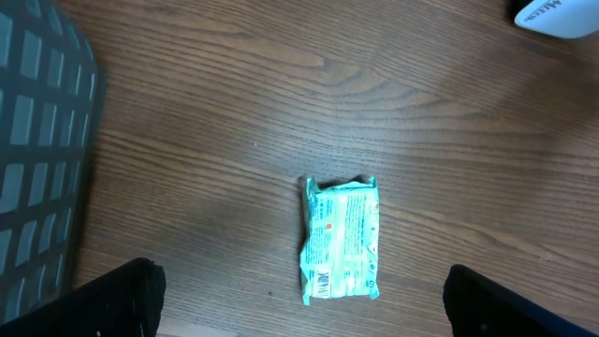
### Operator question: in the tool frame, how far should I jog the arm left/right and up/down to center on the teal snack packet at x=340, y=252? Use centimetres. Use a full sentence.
To line the gripper up with the teal snack packet at x=340, y=252 in its own frame, it should move 3.7 centimetres right and 12.3 centimetres down.

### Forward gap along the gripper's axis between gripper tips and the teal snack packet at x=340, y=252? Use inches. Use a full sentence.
The gripper's remaining advance to be level with the teal snack packet at x=340, y=252 is 6.0 inches.

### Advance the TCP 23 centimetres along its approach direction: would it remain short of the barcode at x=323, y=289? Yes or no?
No.

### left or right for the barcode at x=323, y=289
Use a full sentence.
For alignment with the barcode at x=323, y=289, the direction of travel is right.

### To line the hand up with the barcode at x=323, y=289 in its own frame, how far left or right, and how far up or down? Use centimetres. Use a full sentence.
To line the gripper up with the barcode at x=323, y=289 in its own frame, it should move 2.2 centimetres right and 15.9 centimetres down.

